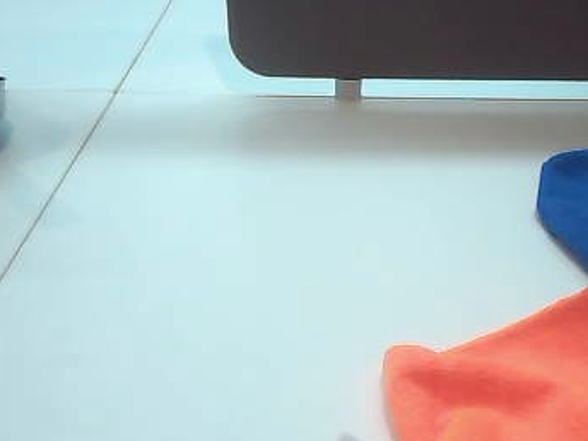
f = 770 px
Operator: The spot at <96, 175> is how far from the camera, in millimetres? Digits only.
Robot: 563
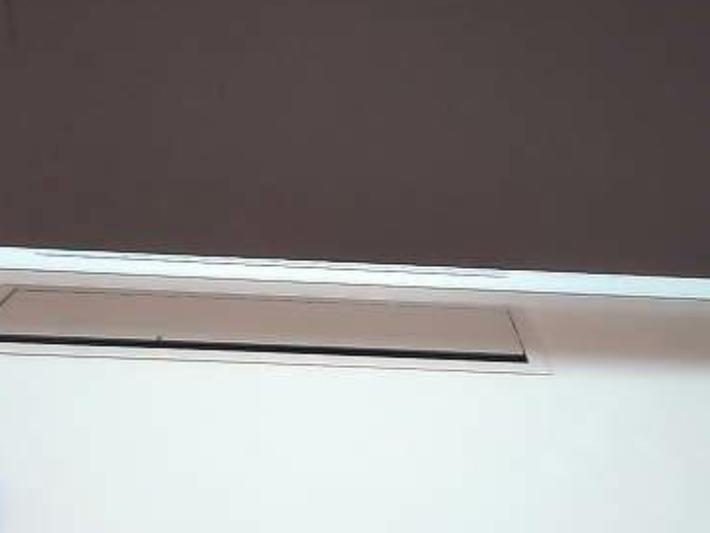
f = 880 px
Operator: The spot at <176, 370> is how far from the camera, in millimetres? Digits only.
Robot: 565
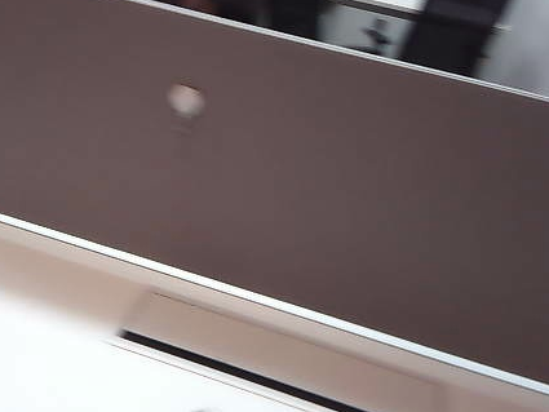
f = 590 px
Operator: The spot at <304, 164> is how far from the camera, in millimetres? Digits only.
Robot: 656
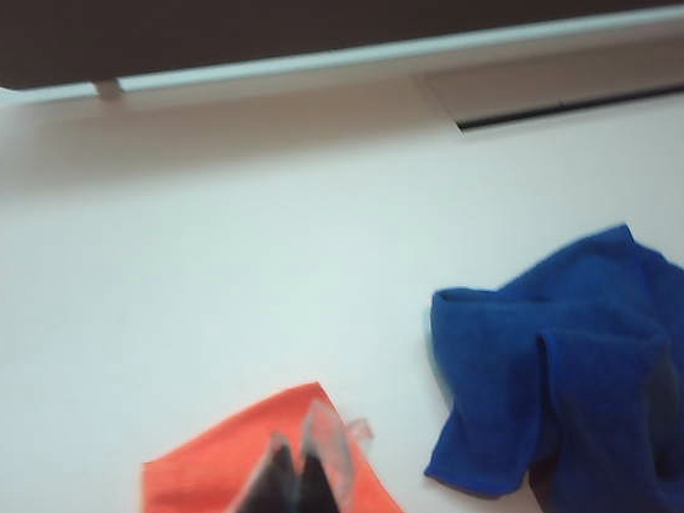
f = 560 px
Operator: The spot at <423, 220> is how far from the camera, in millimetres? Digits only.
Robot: 469
